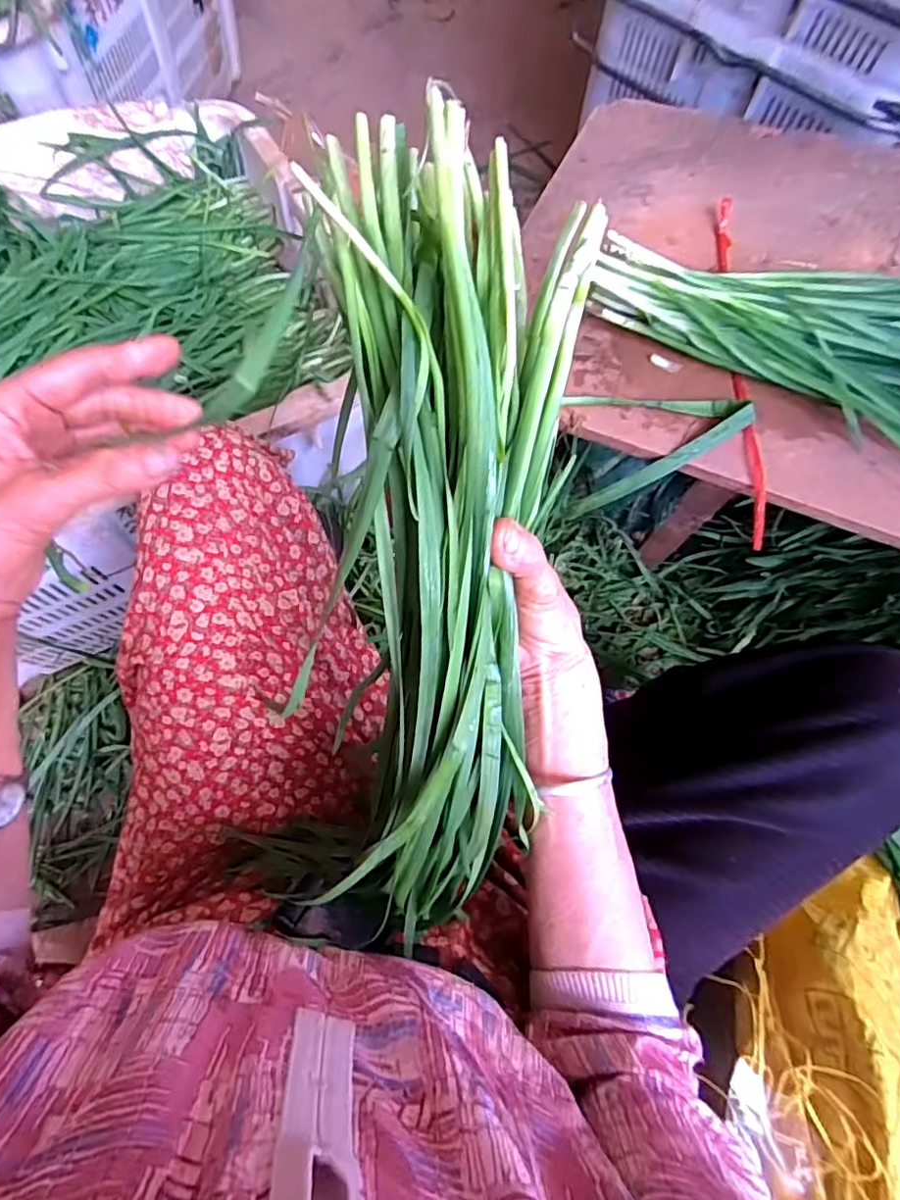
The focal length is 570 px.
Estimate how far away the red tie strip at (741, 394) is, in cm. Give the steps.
Edge pixels: (721, 200), (763, 545)
True size ≈ 29.5 cm
Size in the image = sqrt((763 - 721)^2 + (545 - 200)^2) = 348 px
Distance from the camera = focal length * true size / size in the image = 570 * 29.5 / 348 = 48.3 cm
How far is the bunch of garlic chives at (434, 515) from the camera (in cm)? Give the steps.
Edge pixels: (434, 82), (440, 921)
True size ≈ 41.5 cm
Size in the image = sqrt((440 - 434)^2 + (921 - 82)^2) = 839 px
Distance from the camera = focal length * true size / size in the image = 570 * 41.5 / 839 = 28.2 cm
